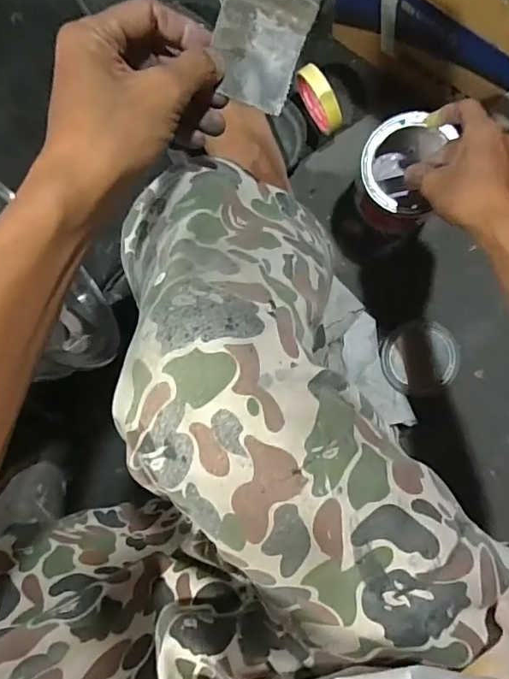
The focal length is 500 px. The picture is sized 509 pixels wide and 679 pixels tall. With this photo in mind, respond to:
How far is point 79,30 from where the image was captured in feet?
0.811

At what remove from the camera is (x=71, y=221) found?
0.761 ft

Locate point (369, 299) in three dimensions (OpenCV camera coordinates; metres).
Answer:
(0.151, -0.052, 0.651)

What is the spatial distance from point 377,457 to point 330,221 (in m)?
0.451

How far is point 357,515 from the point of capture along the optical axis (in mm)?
237

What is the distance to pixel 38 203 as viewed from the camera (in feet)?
0.733

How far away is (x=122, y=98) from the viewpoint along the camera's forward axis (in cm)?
23.9

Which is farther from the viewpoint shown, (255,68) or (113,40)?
(255,68)

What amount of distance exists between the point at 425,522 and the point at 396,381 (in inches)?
15.66

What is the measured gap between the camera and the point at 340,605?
9.67 inches

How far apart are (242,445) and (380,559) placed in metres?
0.094

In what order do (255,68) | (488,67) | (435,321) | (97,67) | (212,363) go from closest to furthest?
(212,363)
(97,67)
(255,68)
(488,67)
(435,321)

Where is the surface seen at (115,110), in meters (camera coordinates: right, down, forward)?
(-0.067, -0.110, 0.238)

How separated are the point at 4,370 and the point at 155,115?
0.464 feet

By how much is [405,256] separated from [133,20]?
1.514 ft

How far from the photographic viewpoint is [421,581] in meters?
0.253

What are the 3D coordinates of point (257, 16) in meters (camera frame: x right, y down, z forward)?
(0.002, -0.190, 0.291)

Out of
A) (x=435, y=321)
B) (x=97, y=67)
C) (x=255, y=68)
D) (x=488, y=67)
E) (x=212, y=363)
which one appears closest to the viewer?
(x=212, y=363)

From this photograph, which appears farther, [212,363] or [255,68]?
[255,68]

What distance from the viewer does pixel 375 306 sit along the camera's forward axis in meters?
0.652

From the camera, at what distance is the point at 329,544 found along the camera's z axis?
236 mm

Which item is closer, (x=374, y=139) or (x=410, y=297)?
(x=374, y=139)

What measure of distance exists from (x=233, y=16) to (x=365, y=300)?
0.417 m
